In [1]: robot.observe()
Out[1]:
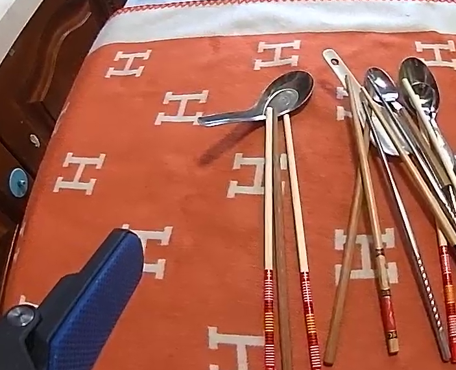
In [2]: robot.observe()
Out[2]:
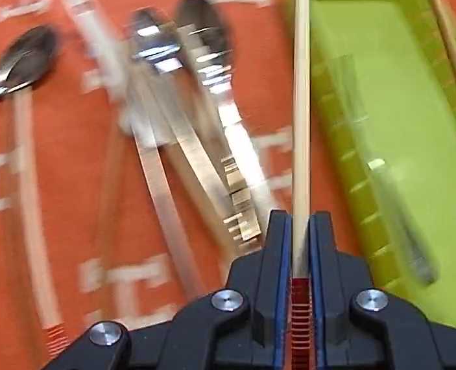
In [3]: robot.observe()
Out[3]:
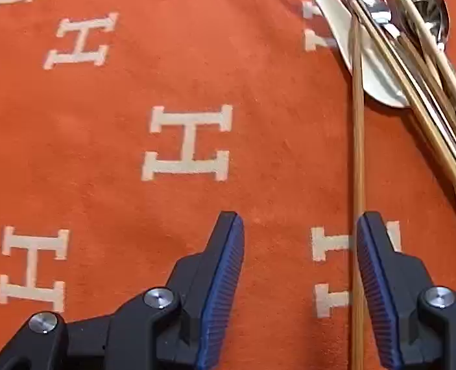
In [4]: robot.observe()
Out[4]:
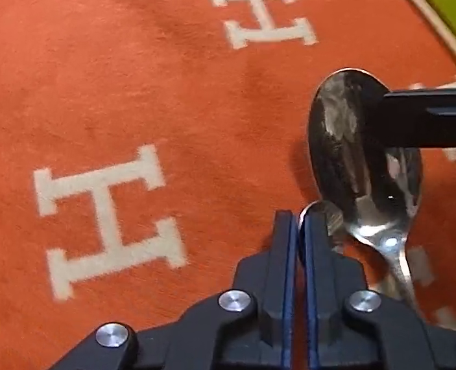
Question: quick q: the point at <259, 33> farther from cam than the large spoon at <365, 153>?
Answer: Yes.

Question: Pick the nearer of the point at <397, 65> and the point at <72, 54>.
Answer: Looks like the point at <72, 54>.

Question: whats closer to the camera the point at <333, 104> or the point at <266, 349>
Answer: Should be the point at <266, 349>.

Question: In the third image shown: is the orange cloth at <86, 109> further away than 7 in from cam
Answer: Yes.

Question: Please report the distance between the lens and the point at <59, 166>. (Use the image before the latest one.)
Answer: Roughly 8.7 in.

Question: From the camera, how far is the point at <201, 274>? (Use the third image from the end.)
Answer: Its depth is about 8.8 in.

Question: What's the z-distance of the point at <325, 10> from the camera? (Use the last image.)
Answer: Close to 7.4 in.

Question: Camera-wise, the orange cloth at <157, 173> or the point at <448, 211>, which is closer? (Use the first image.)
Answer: The point at <448, 211> is closest.

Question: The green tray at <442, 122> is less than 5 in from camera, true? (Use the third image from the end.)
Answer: No.

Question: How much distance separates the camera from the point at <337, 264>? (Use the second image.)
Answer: 3.8 in.

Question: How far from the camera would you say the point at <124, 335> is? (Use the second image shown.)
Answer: Roughly 3.1 in from the viewpoint.

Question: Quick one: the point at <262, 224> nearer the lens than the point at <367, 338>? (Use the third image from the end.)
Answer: No.

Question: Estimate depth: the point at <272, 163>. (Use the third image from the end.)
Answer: It's roughly 9.8 in from the lens.

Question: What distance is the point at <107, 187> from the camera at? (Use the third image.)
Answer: Looks like 8.4 in.

